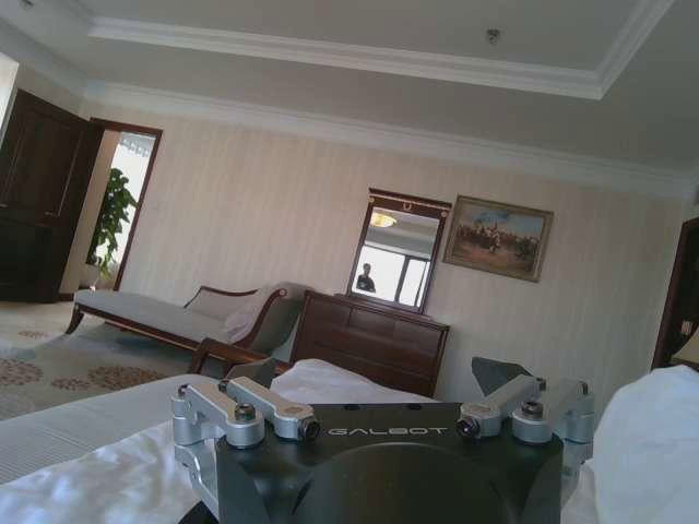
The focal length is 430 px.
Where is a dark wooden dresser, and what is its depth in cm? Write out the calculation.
Position in the image: (391, 346)
Endpoints: (299, 324), (440, 360)
Apparent size = sqrt((440 - 299)**2 + (360 - 324)**2) = 146 px
Real size ~ 109.2 cm
Depth = focal length * real size / apparent size = 430 * 109.2 / 146 = 321.6 cm
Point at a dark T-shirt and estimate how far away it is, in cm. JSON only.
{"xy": [365, 283], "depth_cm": 369.8}
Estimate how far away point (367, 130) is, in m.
3.853
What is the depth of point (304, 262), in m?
3.852
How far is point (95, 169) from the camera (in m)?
4.588
